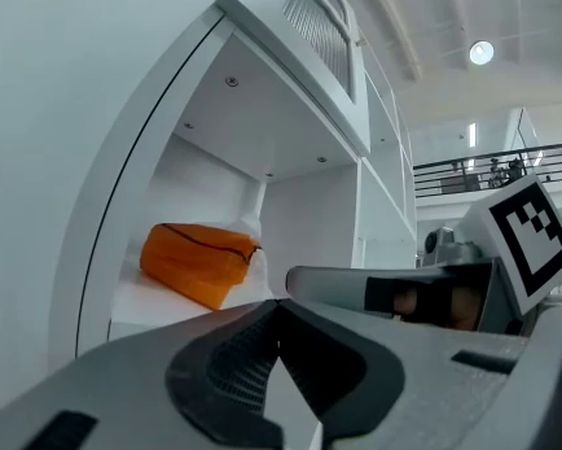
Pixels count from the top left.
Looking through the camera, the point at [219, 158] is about 37 centimeters away.
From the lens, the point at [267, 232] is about 41 centimeters away.
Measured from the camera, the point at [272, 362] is 10 centimeters away.
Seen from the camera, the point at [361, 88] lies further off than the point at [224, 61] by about 16 centimeters.
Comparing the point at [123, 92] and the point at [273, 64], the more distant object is the point at [273, 64].
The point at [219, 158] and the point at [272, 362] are 36 centimeters apart.
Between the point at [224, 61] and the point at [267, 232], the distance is 31 centimeters.
